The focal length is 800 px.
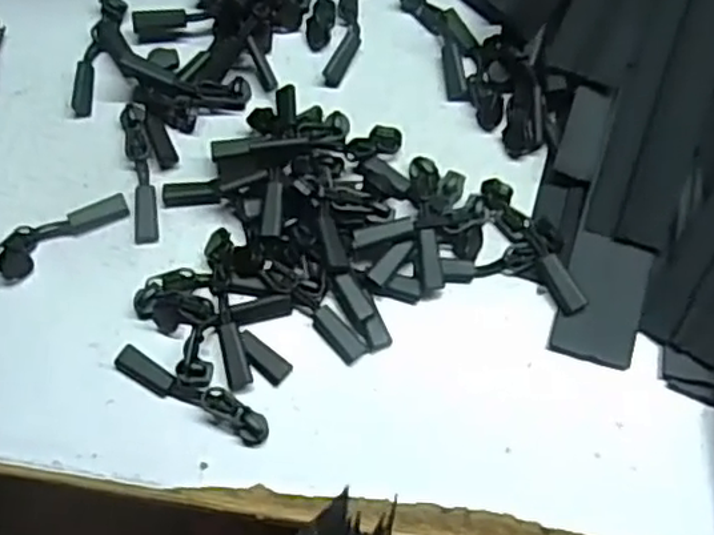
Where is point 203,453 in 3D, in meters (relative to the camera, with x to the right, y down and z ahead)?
(-0.057, 0.068, 0.290)

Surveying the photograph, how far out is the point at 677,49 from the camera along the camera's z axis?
0.32 m

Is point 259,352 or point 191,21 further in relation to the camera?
point 191,21

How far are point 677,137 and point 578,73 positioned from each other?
47 mm

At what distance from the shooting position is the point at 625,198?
324 millimetres

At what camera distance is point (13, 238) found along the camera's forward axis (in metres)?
0.31

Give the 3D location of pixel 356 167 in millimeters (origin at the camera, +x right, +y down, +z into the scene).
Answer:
(0, -42, 331)

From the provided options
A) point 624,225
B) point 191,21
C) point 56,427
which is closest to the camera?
point 56,427

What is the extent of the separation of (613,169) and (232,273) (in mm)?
158

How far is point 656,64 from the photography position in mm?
325

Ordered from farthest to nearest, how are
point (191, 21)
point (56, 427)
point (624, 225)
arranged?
point (191, 21) → point (624, 225) → point (56, 427)

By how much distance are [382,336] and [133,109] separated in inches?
5.64

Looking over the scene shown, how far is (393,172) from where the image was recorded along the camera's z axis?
332 mm

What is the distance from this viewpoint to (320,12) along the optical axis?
36.0 cm

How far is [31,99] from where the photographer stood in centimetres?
34.3

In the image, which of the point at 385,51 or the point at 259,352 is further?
the point at 385,51

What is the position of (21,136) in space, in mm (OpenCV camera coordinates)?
(-144, -56, 335)

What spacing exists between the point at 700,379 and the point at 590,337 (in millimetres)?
41

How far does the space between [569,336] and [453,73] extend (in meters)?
0.12

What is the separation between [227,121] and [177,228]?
53 mm

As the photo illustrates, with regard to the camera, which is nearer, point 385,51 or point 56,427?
point 56,427

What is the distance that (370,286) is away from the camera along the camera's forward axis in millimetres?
308

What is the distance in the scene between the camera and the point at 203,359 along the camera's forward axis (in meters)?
0.30
